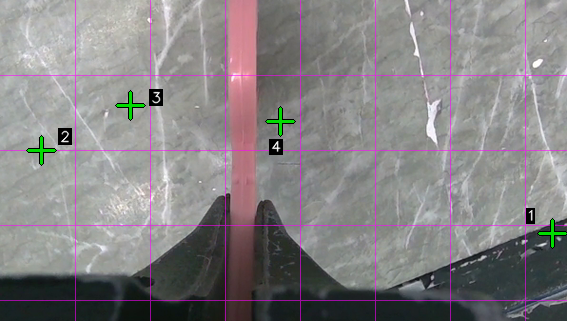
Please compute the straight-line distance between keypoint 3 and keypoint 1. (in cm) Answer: 34.0 centimeters
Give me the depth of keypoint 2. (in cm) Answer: 24.7 centimeters
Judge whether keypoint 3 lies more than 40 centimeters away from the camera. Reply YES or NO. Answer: NO
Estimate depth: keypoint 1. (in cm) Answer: 34.2 centimeters
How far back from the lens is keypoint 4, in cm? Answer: 27.2 centimeters
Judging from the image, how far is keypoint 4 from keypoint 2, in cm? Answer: 15.1 centimeters
